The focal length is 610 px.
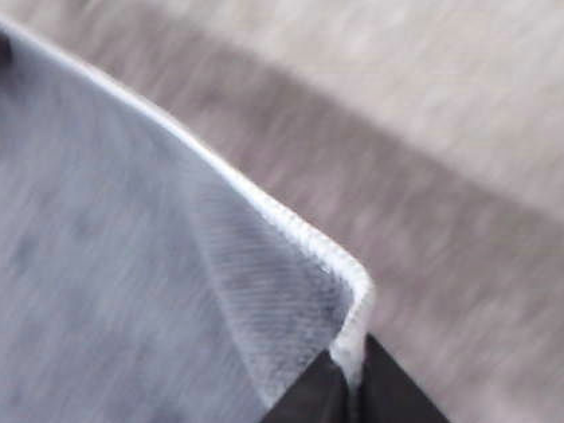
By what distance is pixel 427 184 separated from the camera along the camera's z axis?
0.531 ft

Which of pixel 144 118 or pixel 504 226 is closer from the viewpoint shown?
pixel 504 226

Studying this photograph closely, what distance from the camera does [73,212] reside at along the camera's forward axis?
237 millimetres

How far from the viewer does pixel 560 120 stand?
0.476 feet

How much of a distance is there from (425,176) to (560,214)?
37 mm

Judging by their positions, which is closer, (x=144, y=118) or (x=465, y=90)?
(x=465, y=90)

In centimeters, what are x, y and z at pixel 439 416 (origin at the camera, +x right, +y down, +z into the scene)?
(2.3, 3.1, 8.8)

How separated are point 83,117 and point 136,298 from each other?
2.86 inches

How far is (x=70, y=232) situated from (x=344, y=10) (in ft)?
0.43

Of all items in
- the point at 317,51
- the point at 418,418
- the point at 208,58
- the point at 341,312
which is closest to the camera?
the point at 418,418

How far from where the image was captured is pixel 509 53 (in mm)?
155

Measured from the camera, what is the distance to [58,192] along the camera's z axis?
24.2 centimetres

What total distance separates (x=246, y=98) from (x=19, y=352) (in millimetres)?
131

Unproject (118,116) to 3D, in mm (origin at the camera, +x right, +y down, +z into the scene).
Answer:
(-58, -34, 226)

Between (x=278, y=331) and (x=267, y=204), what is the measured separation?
0.04m

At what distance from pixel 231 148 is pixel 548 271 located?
0.350 feet

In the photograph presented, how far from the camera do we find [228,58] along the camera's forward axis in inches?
8.18

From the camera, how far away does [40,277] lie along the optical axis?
242 millimetres

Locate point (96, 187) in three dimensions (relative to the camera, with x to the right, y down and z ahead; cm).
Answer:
(-6.7, -0.9, 23.2)

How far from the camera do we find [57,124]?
0.24m

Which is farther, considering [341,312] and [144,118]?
[144,118]

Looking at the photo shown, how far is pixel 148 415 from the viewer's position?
0.20m

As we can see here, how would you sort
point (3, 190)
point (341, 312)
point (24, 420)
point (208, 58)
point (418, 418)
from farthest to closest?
1. point (3, 190)
2. point (24, 420)
3. point (208, 58)
4. point (341, 312)
5. point (418, 418)
